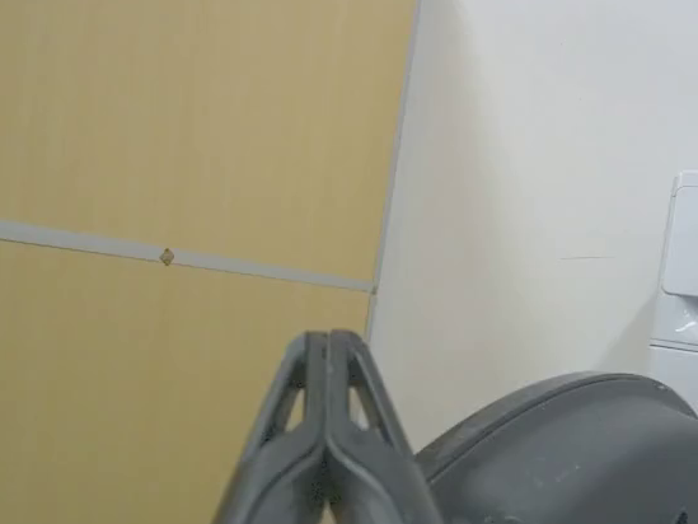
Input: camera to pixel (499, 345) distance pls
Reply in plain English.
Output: The estimated depth of pixel (499, 345) from the camera is 104.4 cm.
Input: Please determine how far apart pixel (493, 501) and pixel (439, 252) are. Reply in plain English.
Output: The 3D distance between pixel (493, 501) and pixel (439, 252) comes to 96.1 cm.
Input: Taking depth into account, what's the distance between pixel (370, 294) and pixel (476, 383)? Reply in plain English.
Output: In the real scene, pixel (370, 294) and pixel (476, 383) are separated by 25.3 cm, point to point.
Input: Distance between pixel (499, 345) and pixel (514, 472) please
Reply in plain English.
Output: Pixel (499, 345) and pixel (514, 472) sit about 90.9 cm from each other.
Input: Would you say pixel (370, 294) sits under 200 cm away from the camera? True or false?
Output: True.
